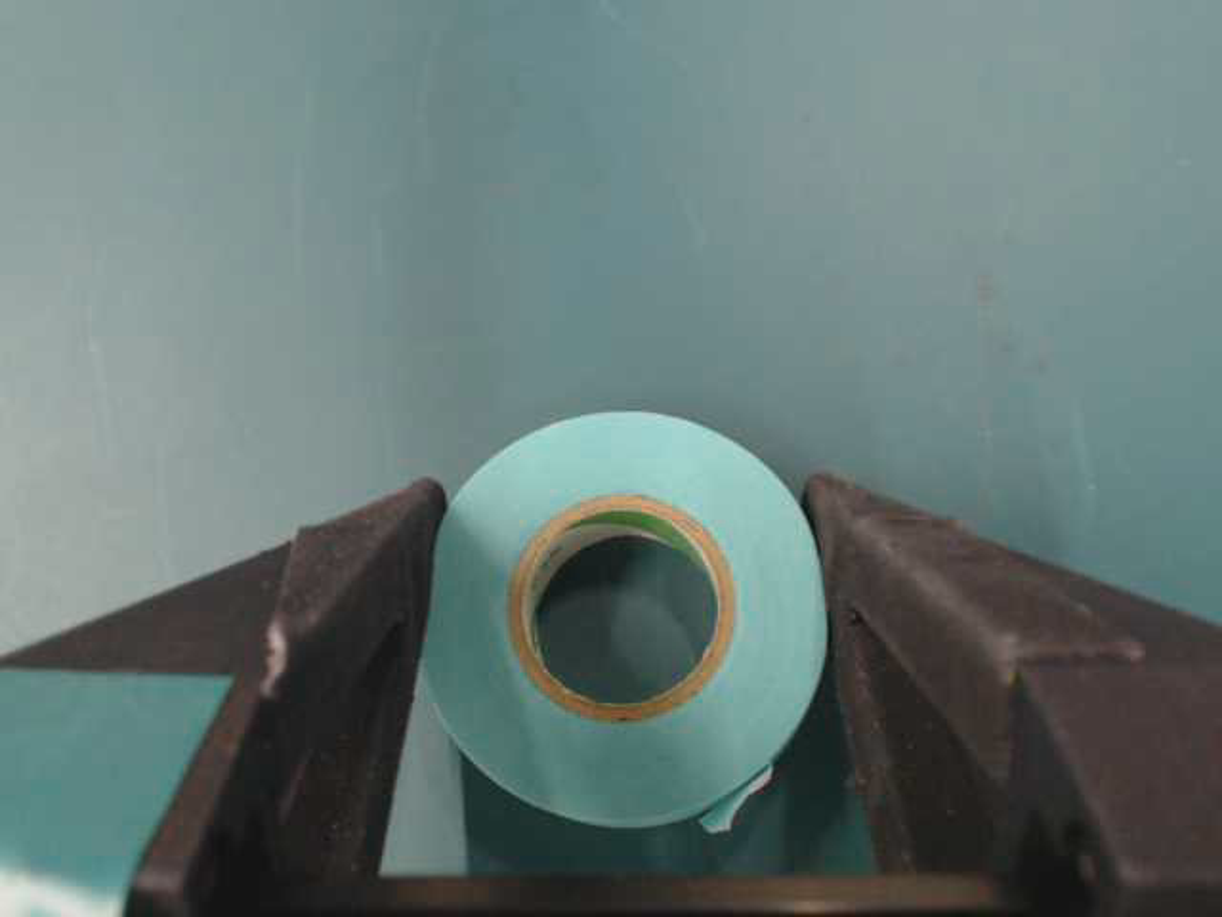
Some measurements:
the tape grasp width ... 47 mm
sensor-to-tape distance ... 152 mm
